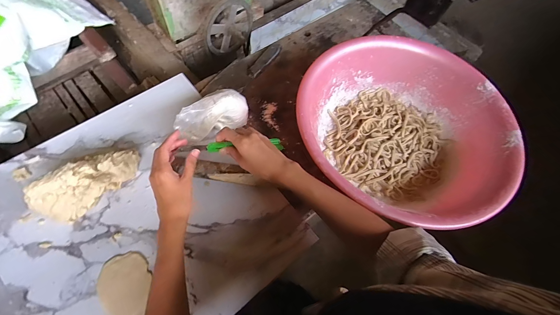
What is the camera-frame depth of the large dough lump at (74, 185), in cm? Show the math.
Edges: (31, 209), (138, 151)
Real size parallel to the image plane ≈ 21.9 cm
Size in the image = sqrt((138 - 31)^2 + (209 - 151)^2) = 122 px
Focal length ≈ 260 px
Distance from the camera = focal length * real size / size in the image = 260 * 21.9 / 122 = 46.7 cm
